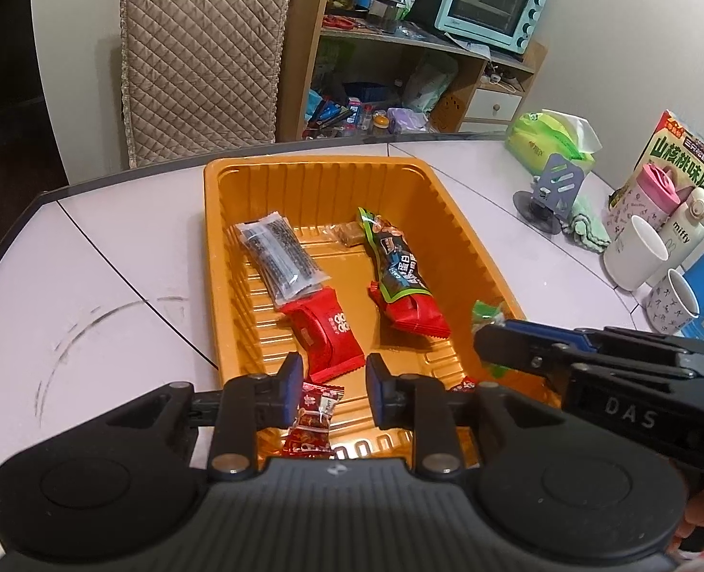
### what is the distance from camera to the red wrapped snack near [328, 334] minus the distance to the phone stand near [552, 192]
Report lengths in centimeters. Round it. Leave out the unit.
-17

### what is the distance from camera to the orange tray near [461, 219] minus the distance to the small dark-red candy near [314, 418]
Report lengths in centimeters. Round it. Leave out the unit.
8

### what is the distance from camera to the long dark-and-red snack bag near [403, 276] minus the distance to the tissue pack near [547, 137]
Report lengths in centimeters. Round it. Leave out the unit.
-20

